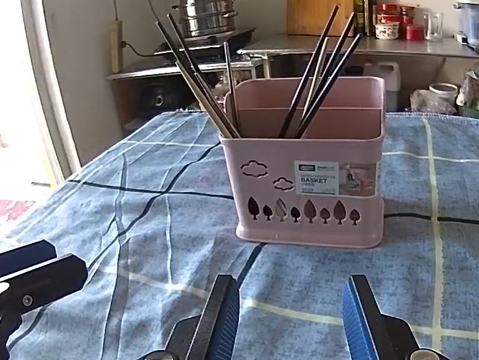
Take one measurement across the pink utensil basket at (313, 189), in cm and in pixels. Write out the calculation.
Physical size ≈ 13.9 cm
Edge pixels: (225, 161), (380, 162)
Size in the image = √((380 − 225)² + (162 − 161)²) = 155 px
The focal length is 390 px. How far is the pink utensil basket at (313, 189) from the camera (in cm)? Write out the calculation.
Depth = focal length × physical size / size in the image = 390 × 13.9 / 155 = 35.0 cm
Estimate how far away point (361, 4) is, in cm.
151.8
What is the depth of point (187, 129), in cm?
68.7
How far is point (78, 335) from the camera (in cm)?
27.7
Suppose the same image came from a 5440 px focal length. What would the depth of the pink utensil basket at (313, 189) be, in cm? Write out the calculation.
Depth = focal length × physical size / size in the image = 5440 × 13.9 / 155 = 487.8 cm
